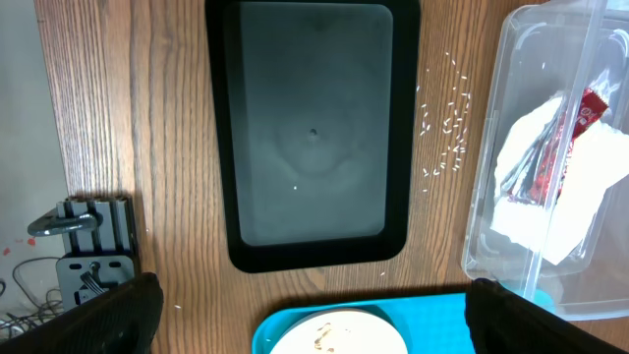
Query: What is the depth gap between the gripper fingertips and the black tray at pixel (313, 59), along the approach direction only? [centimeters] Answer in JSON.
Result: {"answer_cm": 26.4}
